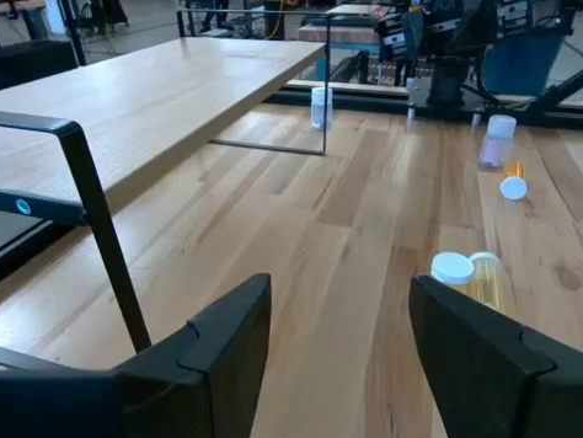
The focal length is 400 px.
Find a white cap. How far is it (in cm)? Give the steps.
Pixel: (452, 265)
Edge pixels: (432, 268), (474, 268)
Apparent span = 474 - 432 = 42 px
True span ≈ 2.6 cm
Distance = focal length · true span / apparent span = 400 · 2.6 / 42 = 24.8 cm
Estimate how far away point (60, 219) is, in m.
0.171
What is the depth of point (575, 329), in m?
0.291
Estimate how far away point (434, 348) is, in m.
0.090
